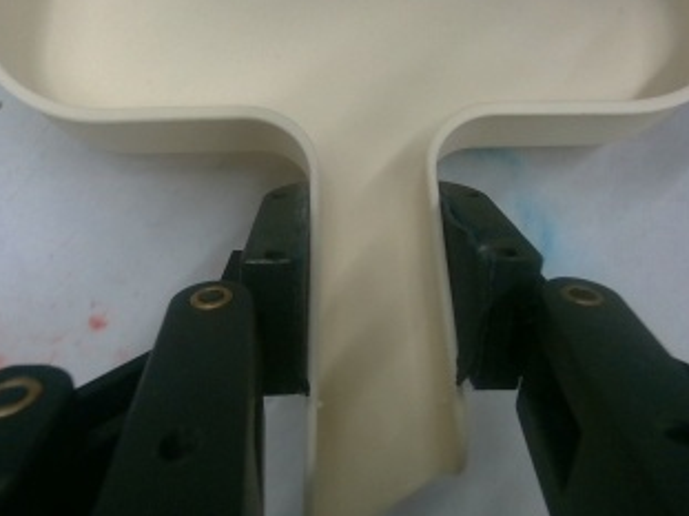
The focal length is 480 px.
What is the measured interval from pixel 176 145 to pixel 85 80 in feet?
0.12

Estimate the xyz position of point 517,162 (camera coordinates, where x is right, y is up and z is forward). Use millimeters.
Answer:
(46, 26, 129)

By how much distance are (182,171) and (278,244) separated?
2.55 inches

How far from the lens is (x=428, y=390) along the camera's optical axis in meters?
0.10

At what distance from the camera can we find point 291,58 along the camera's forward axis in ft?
0.40

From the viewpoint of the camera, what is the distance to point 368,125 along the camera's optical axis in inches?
4.48

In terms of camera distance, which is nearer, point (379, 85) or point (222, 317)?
point (222, 317)

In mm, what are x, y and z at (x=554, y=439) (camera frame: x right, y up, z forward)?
(28, -24, 65)

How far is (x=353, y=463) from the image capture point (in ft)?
0.30

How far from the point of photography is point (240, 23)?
0.13 m

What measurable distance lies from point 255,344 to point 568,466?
0.04 m

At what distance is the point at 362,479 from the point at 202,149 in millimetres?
76

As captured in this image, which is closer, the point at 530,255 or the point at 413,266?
the point at 530,255

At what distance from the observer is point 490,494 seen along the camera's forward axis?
0.370ft

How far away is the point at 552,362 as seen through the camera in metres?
0.06

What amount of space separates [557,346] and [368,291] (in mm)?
46

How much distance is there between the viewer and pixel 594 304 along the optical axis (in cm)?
6.8

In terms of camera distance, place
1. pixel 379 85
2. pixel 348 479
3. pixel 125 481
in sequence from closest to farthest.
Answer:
pixel 125 481 → pixel 348 479 → pixel 379 85

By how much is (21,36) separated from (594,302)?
132mm

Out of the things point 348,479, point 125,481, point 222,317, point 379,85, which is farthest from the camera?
point 379,85

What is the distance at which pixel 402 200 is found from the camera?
0.351 feet

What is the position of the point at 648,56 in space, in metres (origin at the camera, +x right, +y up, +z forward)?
(0.076, 0.051, 0.119)

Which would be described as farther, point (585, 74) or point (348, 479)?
point (585, 74)
